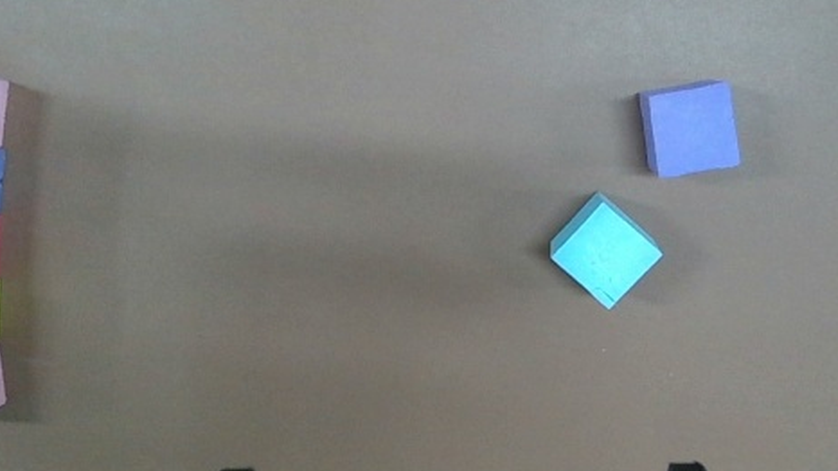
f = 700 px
Operator: With y pointing up, when moving the mouse from the purple block located at column 689, row 119 to the light blue block located at column 601, row 248, is the vertical offset negative or positive?
Robot: negative
Operator: Which half of the photo should I crop off to keep the purple block located at column 689, row 119, left or right?
Robot: left
